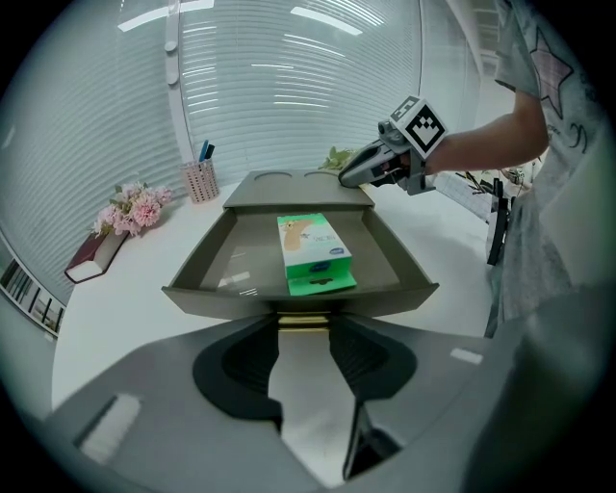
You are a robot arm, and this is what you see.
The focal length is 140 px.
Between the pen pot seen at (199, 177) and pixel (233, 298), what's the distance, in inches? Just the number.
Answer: 13
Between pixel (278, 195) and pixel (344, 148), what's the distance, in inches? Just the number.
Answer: 20
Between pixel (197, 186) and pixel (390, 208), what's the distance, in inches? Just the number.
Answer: 18
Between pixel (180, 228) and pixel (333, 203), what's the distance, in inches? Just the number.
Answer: 12
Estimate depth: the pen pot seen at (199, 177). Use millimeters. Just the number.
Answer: 275
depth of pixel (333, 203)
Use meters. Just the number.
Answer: 0.21
